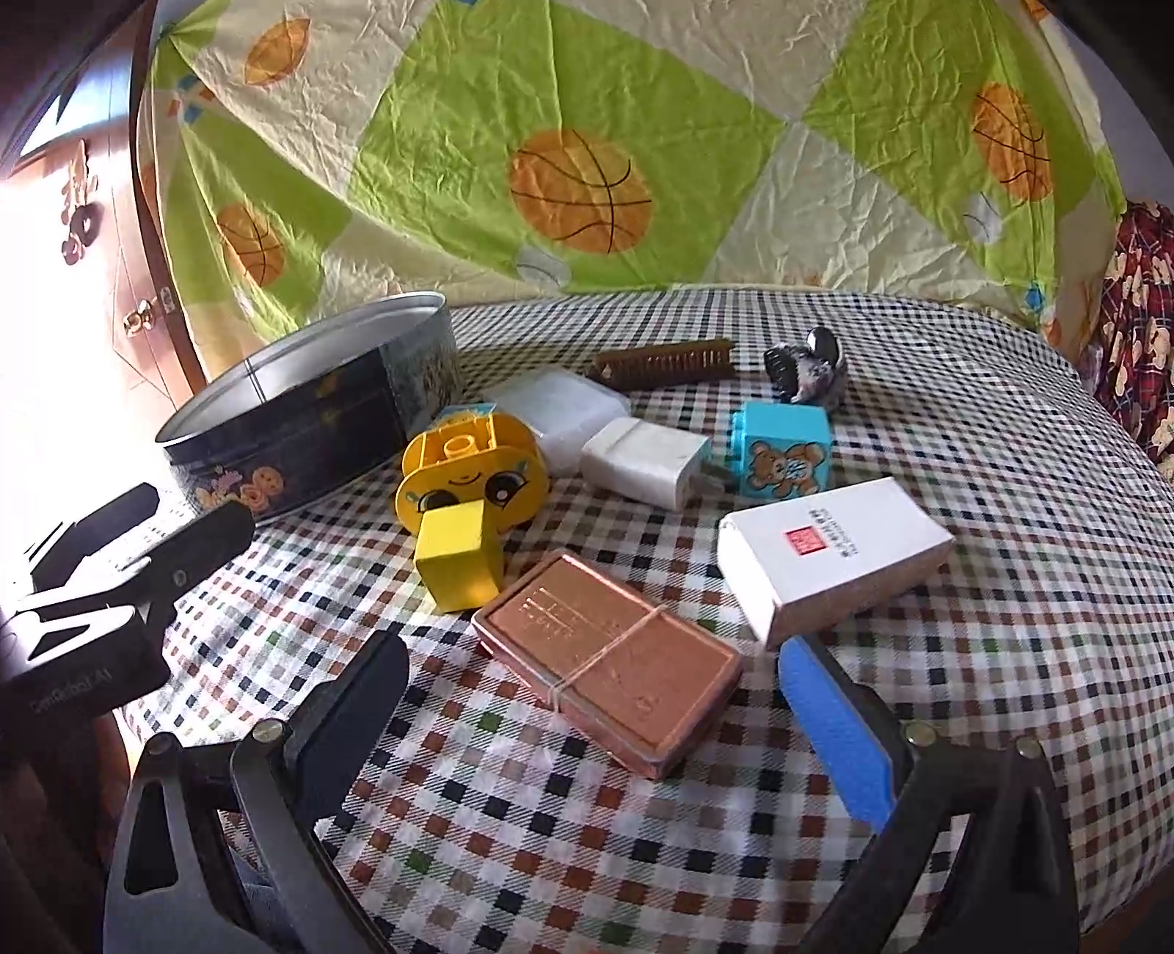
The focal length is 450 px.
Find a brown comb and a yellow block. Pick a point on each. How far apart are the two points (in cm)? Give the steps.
Brown comb: pixel (687, 362), depth ≈ 27.4 cm
Yellow block: pixel (458, 548), depth ≈ 14.4 cm
Offset across the image ≈ 14.8 cm
Depth offset = 27.4 - 14.4 = 13.0 cm
Straight-line distance = √(offset across the image² + depth offset²) = √(14.8² + 13.0²) = 19.7 cm
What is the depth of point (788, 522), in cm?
13.8
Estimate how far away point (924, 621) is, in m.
0.124
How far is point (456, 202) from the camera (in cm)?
43.0
